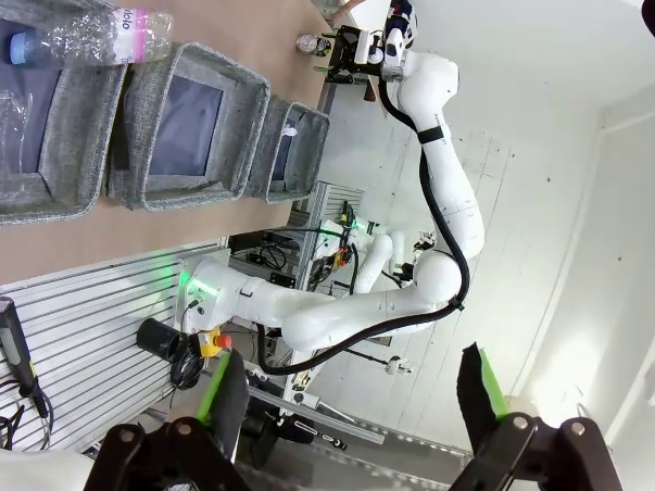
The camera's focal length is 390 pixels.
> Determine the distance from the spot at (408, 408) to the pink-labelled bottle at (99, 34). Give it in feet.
14.2 feet.
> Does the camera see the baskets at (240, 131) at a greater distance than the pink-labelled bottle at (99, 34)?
Yes.
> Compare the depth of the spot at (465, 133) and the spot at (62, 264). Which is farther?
The spot at (465, 133).
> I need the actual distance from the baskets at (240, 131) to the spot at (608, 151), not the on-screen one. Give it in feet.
10.7 feet.
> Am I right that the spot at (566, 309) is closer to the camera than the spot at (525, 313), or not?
Yes.
